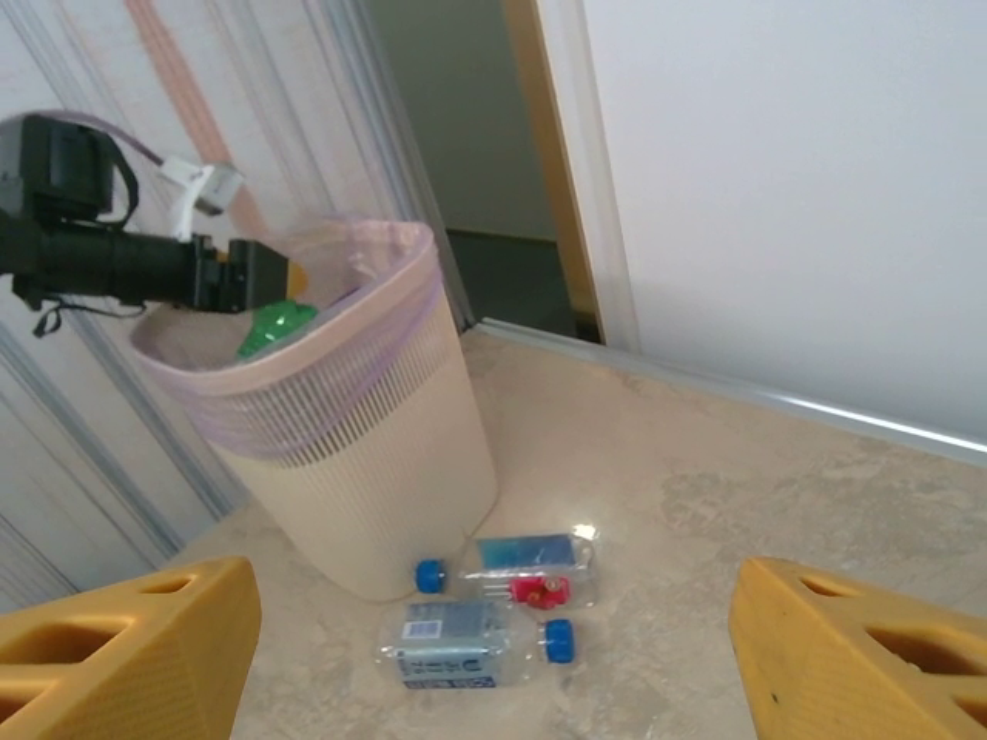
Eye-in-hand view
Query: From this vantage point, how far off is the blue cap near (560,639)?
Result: Approximately 47.3 centimeters.
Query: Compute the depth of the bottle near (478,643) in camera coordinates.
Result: Approximately 47.3 centimeters.
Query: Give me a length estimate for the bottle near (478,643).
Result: Approximately 15.7 centimeters.
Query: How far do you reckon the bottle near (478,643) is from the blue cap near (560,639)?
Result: Approximately 6.4 centimeters.
